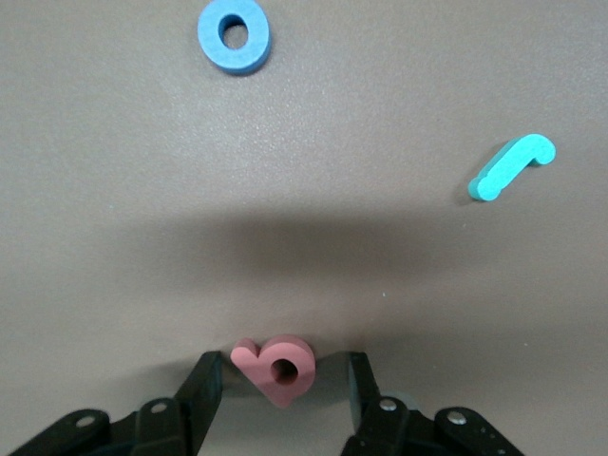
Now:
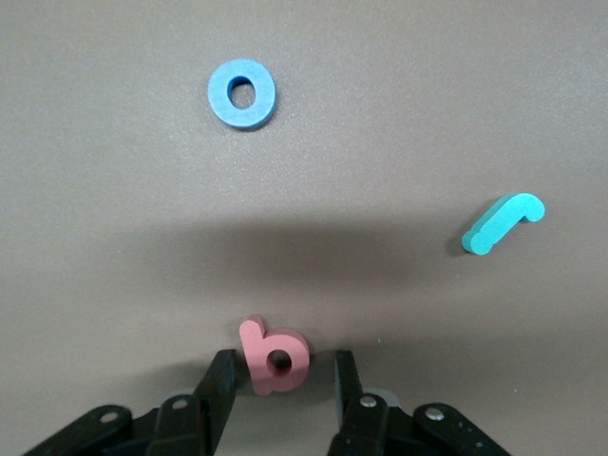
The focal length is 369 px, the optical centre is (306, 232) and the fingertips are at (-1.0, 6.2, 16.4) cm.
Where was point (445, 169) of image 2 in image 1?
[449, 112]
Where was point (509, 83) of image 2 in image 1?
[516, 17]
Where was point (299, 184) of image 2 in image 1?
[297, 132]
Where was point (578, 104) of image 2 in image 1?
[590, 40]
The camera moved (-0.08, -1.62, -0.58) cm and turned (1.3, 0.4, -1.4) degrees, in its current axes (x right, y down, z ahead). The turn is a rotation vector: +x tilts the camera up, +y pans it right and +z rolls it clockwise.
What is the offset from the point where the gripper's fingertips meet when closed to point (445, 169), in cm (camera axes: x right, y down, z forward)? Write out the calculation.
In image 1: (449, 112)
Lens distortion: small
With the camera's turn undone = (449, 112) rotated by (-1.3, -0.4, 1.4) degrees = (448, 125)
Parallax in y = 125 - 169 = -44 px
Pixels from centre = 125 - 232 = -107 px
Depth = (focal length * move down - pixels from centre * move ahead) / parallax = (369 * (-1.62) - (-107) * (-0.58)) / (-44) = (-597.78 - 62.06) / (-44) = -659.84 / (-44) = 15.0 cm
Right of the camera = (x - centre x) * depth / focal length = (445 - 306) * 15.0 / 369 = 5.7 cm
Down from the camera = (y - centre y) * depth / focal length = (169 - 232) * 15.0 / 369 = -2.6 cm
Offset = (right, down, depth) - fingertips = (5.7, -2.6, 15.0) - (-1.0, 6.2, 16.4) = (6.7, -8.8, -1.4) cm
Would the fingertips close on that exact spot? no
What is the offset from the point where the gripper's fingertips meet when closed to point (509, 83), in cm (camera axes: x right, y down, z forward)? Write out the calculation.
In image 1: (516, 17)
Lens distortion: small
With the camera's turn undone = (516, 17) rotated by (-1.3, -0.4, 1.4) degrees = (515, 34)
Parallax in y = 34 - 83 = -49 px
Pixels from centre = 34 - 232 = -198 px
Depth = (focal length * move down - pixels from centre * move ahead) / parallax = (369 * (-1.62) - (-198) * (-0.58)) / (-49) = (-597.78 - 114.84) / (-49) = -712.62 / (-49) = 14.5 cm
Right of the camera = (x - centre x) * depth / focal length = (509 - 306) * 14.5 / 369 = 8.0 cm
Down from the camera = (y - centre y) * depth / focal length = (83 - 232) * 14.5 / 369 = -5.9 cm
Offset = (right, down, depth) - fingertips = (8.0, -5.9, 14.5) - (-1.0, 6.2, 16.4) = (9.0, -12.1, -1.9) cm
Would the fingertips close on that exact spot? no
